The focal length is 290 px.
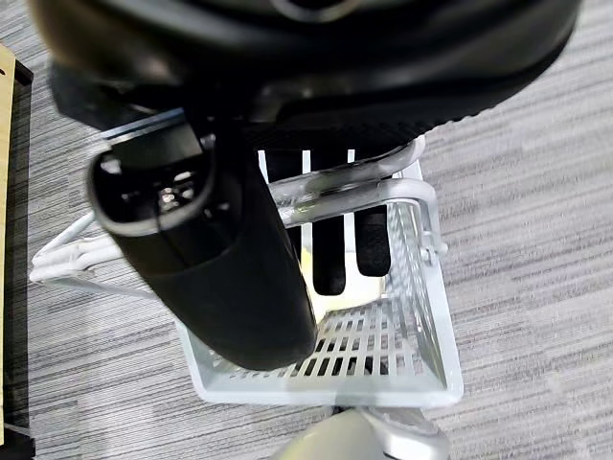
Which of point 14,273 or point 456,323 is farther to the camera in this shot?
point 14,273

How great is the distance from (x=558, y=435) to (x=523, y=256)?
0.999 ft

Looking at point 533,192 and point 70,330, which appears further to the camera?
point 70,330

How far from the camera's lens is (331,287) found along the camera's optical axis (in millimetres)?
140

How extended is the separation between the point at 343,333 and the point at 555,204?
0.507 metres

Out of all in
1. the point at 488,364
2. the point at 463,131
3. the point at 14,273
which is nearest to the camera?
the point at 488,364

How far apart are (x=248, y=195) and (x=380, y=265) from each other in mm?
91

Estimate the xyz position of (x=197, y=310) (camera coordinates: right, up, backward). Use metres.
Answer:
(-0.026, -0.018, -0.070)

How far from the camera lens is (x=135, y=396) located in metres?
0.651

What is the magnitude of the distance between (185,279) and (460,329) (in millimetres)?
589

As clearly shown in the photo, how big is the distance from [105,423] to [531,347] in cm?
89.2

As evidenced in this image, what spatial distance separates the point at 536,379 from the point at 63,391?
100.5 centimetres

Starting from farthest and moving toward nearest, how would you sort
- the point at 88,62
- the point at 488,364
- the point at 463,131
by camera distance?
1. the point at 463,131
2. the point at 488,364
3. the point at 88,62

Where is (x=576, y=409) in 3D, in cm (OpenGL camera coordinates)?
(45.4, -28.7, -47.3)

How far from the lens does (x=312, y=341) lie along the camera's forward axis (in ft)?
0.326

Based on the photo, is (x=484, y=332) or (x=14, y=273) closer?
(x=484, y=332)

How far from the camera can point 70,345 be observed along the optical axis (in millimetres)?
708

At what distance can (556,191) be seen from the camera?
564 millimetres

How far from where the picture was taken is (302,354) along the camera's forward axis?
98 millimetres

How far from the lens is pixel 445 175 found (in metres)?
0.610

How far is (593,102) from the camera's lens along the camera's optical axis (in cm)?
59.3

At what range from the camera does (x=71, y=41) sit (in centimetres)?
4.4

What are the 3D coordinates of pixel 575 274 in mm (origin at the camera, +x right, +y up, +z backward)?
(494, -66, -523)
